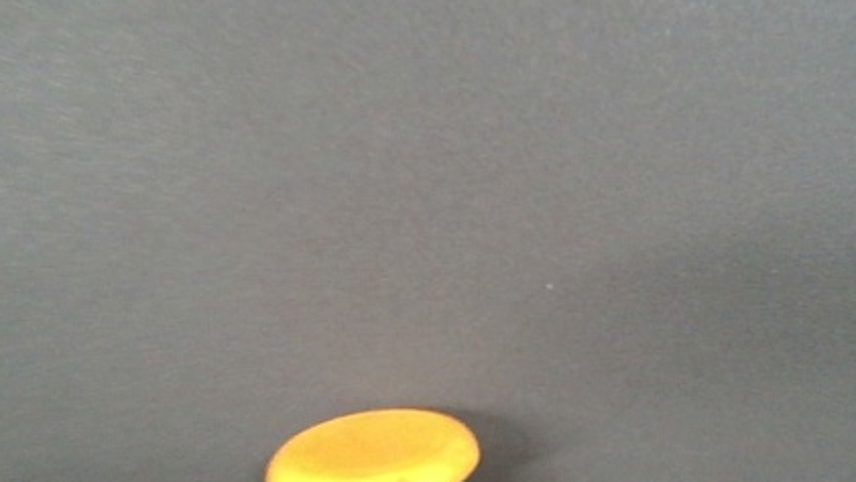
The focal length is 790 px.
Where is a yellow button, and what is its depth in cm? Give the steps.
Location: (364, 468)
Opposite edges: (269, 465), (476, 465)
Apparent size = 476 - 269 = 207 px
Real size ≈ 3.8 cm
Depth = focal length * real size / apparent size = 790 * 3.8 / 207 = 14.5 cm
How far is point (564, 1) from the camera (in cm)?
14.9
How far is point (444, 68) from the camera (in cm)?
15.2
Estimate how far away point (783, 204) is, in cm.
15.4
